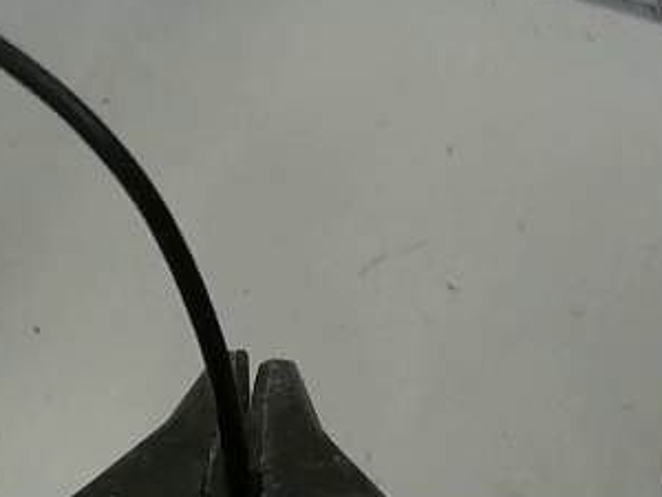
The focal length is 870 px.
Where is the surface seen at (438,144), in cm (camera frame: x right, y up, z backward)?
(5.3, 5.1, -43.7)

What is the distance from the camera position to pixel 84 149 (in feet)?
1.362

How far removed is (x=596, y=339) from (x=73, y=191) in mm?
244

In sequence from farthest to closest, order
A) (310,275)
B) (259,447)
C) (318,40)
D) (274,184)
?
(318,40) > (274,184) > (310,275) > (259,447)

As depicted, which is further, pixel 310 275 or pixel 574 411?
pixel 310 275

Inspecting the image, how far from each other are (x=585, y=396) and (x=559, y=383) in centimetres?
1.2

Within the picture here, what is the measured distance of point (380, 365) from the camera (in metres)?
0.360

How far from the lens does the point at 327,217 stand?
1.323 ft

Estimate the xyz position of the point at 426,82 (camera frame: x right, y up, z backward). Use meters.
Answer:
(0.050, 0.087, -0.464)

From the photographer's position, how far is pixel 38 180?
0.401 metres

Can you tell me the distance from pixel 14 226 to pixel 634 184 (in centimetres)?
29.6

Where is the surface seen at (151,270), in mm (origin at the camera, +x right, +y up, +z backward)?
(-79, -10, -376)

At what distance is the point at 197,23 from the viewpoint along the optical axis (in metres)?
0.476

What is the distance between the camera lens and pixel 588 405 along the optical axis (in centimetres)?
35.8

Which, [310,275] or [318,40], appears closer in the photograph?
[310,275]

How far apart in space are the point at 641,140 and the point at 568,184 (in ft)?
0.177

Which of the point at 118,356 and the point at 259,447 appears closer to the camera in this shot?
the point at 259,447

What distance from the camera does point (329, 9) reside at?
0.492m

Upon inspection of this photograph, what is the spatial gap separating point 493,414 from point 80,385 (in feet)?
0.546

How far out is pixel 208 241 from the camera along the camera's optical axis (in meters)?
0.388

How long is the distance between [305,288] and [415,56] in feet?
0.541

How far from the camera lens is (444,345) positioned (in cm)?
36.8

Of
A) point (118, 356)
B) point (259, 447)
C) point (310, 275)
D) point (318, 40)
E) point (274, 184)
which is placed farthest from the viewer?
point (318, 40)
